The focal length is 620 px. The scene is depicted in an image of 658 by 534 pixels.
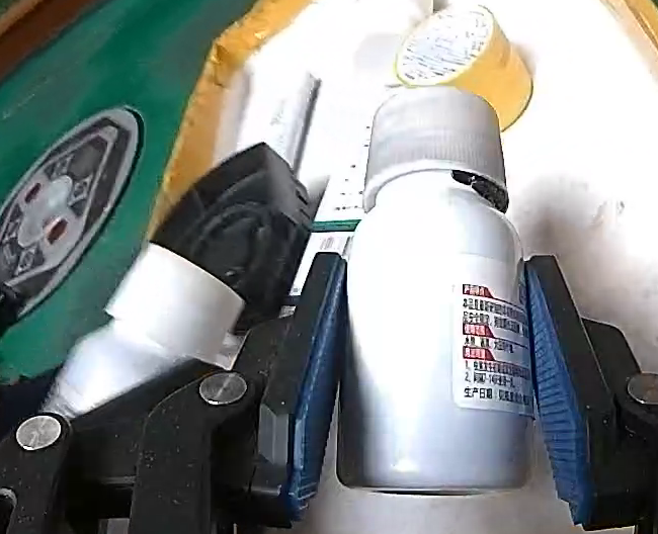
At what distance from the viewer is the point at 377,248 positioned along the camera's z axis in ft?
0.362

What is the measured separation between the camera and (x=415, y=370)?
100 millimetres

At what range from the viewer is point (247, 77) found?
0.309 metres

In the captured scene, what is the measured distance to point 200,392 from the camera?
0.087 meters

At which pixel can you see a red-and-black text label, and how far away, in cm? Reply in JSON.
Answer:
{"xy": [494, 352], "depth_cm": 10.1}

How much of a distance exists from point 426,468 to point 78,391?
0.278 feet

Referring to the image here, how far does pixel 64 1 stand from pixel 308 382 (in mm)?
1493

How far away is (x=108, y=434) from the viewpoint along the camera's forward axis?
0.085 metres

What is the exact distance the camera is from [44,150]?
498mm

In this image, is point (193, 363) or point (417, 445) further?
point (193, 363)

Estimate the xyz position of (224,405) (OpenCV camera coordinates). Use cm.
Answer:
(-1.5, 1.9, 8.4)

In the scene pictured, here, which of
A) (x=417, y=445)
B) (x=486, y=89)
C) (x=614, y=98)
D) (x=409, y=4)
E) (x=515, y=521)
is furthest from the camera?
(x=409, y=4)

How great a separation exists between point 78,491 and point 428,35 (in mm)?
185

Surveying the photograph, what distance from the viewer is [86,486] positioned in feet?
0.254

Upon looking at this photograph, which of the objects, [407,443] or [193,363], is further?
[193,363]

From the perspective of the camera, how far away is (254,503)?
0.252 feet

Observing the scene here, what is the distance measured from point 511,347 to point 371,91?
6.89 inches

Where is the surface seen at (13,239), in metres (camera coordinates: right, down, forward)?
(-0.236, -0.009, 0.427)
